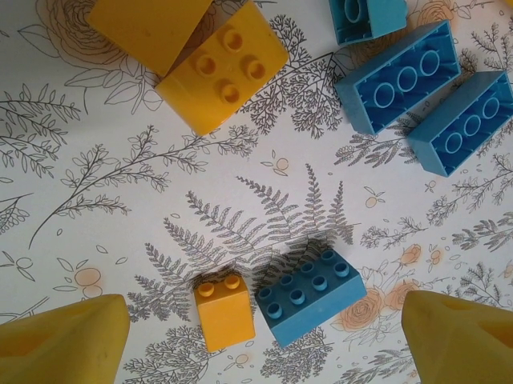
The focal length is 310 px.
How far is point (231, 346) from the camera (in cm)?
21.7
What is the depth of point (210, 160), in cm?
17.1
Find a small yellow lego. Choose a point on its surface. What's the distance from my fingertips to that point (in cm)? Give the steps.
Where the fingertips would meet: pixel (265, 306), depth ≈ 9.4 cm
Small yellow lego: pixel (223, 312), depth ≈ 18.6 cm
Ahead = object depth − fingertip depth = 18.6 − 9.4 = 9.2 cm
Right of the fingertips ≈ -2.3 cm
Down from the fingertips ≈ 3.8 cm
Total distance = √(ahead² + right² + down²) = √(9.2² + (-2.3)² + 3.8²) = 10.2 cm
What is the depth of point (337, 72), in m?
0.178
